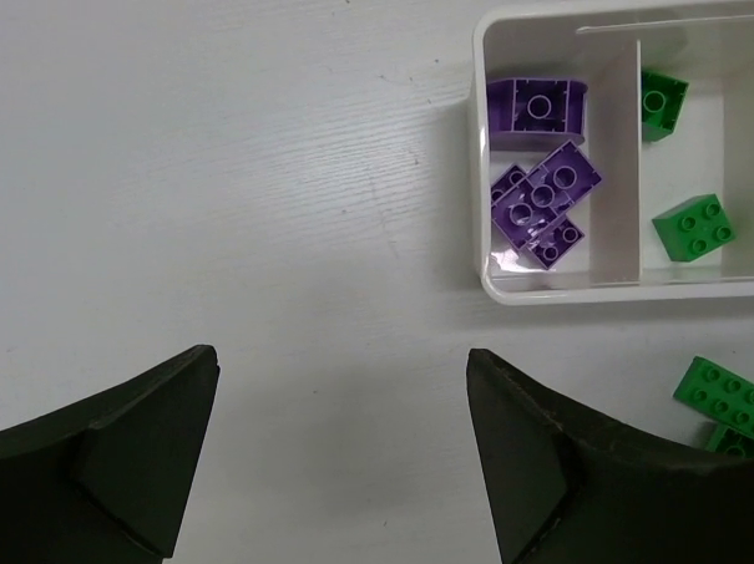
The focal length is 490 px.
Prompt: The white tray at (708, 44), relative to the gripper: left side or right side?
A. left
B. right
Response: B.

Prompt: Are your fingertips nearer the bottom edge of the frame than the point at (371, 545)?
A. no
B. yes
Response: A.

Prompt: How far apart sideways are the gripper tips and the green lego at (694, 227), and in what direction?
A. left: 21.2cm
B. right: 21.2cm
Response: B.

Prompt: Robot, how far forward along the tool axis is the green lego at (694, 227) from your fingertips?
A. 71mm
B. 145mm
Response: B.

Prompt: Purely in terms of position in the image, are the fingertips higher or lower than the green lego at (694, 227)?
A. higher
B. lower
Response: B.

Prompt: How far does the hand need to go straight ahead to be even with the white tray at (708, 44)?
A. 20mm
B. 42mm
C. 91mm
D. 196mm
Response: D.

